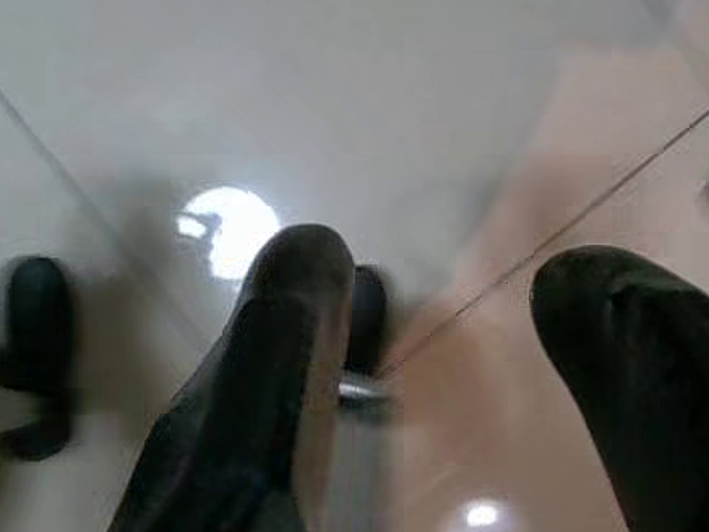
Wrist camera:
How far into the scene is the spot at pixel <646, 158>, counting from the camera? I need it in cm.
About 62.0 centimetres from the camera.
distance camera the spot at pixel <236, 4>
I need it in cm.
That's 64.0 centimetres.
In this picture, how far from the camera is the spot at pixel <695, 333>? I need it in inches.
Around 2.6 inches.
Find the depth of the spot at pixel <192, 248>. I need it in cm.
Around 65.2 centimetres.
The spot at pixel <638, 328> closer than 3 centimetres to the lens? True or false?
false
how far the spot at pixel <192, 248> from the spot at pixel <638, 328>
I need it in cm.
Roughly 61.0 centimetres in a straight line.
